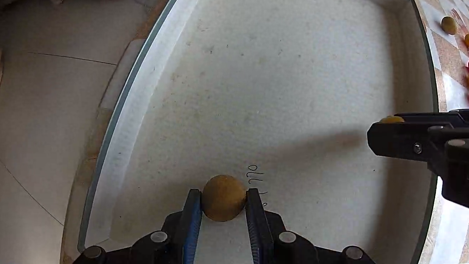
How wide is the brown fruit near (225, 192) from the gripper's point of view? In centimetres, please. 2.3
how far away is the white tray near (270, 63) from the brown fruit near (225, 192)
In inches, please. 3.8
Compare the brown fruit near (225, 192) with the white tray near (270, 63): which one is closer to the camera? brown fruit
